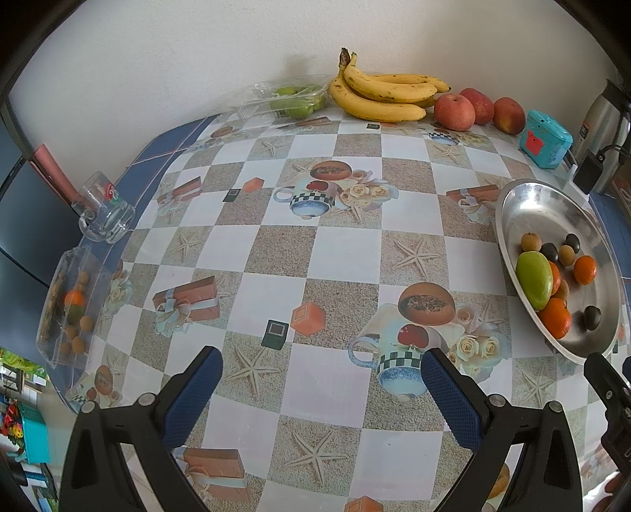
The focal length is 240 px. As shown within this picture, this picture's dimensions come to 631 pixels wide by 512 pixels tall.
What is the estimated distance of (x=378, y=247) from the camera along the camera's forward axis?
0.23 meters

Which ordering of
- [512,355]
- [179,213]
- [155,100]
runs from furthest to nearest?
[155,100] → [179,213] → [512,355]

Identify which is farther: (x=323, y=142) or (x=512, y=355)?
(x=323, y=142)

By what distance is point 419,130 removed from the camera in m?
0.31

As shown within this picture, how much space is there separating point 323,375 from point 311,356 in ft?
0.06

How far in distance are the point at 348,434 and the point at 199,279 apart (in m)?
0.21

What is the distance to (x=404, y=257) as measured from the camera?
0.717 feet

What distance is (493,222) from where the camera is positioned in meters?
0.22

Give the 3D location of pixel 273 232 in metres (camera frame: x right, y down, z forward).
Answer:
(-0.049, -0.049, 0.256)

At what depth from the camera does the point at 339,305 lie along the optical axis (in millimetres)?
208

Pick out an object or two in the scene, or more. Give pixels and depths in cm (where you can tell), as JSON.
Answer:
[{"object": "patterned tablecloth", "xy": [315, 244], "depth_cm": 24.0}, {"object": "white wall", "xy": [197, 51]}]

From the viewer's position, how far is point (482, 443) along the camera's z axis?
4.6 centimetres

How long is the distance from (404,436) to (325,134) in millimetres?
393

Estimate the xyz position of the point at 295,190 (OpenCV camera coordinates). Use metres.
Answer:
(-0.029, -0.105, 0.280)

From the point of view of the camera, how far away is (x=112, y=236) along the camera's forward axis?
305 millimetres

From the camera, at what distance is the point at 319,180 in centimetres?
28.5

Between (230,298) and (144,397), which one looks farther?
(230,298)

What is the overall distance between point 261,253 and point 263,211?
6.1 centimetres
